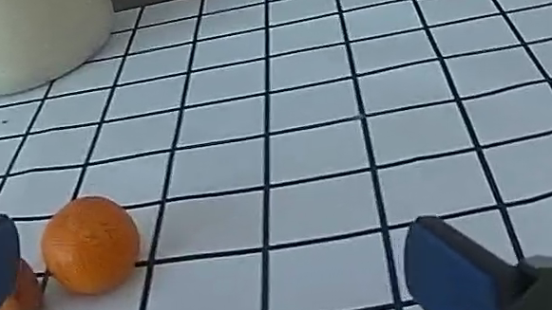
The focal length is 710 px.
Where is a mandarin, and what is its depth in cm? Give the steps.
Location: (89, 245)
Edge pixels: (57, 212), (126, 281)
Size in the image = sqrt((126 - 57)^2 + (281 - 212)^2) = 98 px
Real size ≈ 3.8 cm
Depth = focal length * real size / size in the image = 710 * 3.8 / 98 = 27.5 cm
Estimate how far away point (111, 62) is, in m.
0.45
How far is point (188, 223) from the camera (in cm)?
29.5
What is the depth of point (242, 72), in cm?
40.0
